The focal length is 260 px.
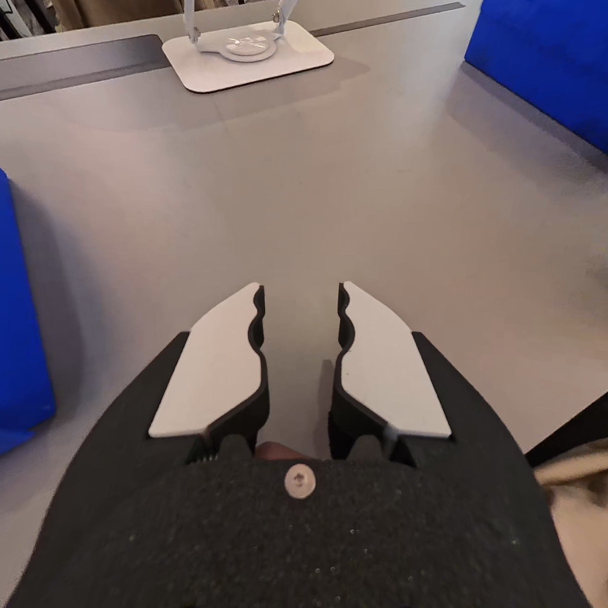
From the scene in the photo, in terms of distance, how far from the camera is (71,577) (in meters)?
0.04

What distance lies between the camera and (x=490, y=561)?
4.0 centimetres

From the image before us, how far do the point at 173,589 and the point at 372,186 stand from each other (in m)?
0.29

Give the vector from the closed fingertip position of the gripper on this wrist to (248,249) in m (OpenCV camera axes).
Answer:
(-0.048, -0.039, 0.081)

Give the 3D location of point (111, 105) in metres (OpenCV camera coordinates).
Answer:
(-0.240, -0.247, 0.318)

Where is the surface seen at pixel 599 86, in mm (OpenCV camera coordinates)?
(317, -233, 273)

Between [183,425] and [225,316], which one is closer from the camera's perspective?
[183,425]

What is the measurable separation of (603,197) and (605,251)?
0.255ft

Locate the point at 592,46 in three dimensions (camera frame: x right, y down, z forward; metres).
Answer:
(0.301, -0.269, 0.266)

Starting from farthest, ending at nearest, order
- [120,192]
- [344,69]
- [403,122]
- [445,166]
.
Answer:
[344,69] > [403,122] > [445,166] > [120,192]

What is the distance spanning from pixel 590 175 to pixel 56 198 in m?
0.55

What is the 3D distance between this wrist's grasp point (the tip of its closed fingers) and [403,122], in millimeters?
301

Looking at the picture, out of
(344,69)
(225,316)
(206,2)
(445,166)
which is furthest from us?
(206,2)

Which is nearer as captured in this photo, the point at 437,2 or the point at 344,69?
the point at 344,69

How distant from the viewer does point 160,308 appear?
19.8cm

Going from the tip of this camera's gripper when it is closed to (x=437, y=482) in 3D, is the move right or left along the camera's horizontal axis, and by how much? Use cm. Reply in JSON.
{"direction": "right", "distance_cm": 2.7}

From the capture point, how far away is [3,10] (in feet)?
4.89

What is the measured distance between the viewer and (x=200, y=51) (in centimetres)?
37.6

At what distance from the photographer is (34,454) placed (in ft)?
0.50

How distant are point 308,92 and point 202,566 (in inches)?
17.42

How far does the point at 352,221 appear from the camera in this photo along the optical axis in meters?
0.24

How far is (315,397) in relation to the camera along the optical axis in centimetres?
17.1

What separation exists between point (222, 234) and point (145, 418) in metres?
0.19

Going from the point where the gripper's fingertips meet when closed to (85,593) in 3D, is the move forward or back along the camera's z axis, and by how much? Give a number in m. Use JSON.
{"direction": "back", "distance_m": 0.106}

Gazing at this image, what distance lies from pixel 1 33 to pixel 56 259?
2.90 m

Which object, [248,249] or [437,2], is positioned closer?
[248,249]

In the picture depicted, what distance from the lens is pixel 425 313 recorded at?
0.20 m
